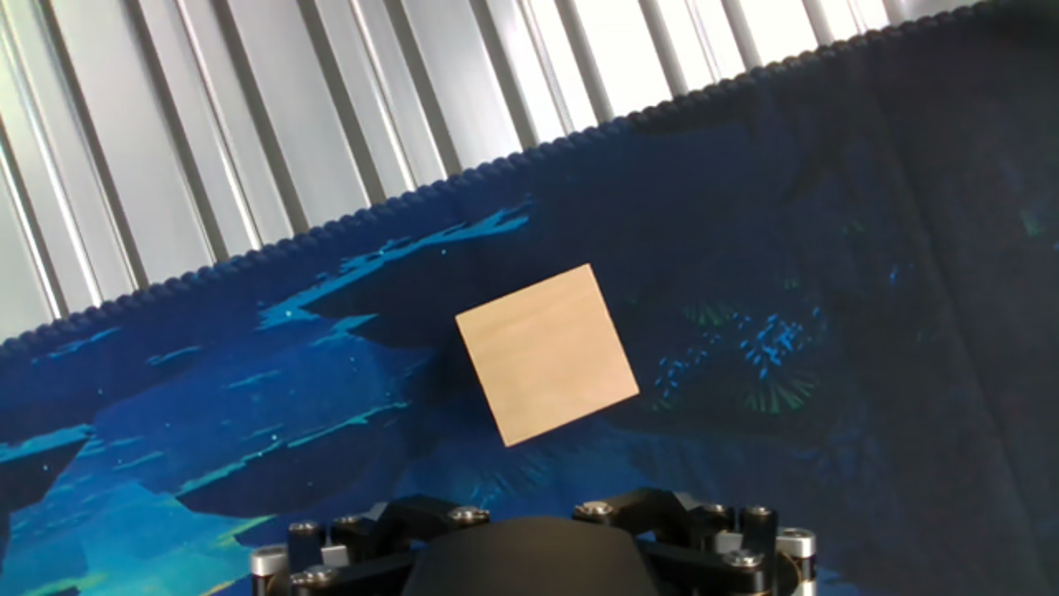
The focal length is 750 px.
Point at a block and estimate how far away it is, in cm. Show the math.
Position in the image: (541, 341)
Edge pixels: (480, 382), (614, 329)
Apparent size = sqrt((614 - 480)^2 + (382 - 329)^2) = 144 px
Real size ≈ 6.0 cm
Distance from the camera = focal length * real size / apparent size = 750 * 6.0 / 144 = 31.2 cm
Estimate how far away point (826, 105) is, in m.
0.383
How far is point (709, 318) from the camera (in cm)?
37.6
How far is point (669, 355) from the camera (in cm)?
37.5
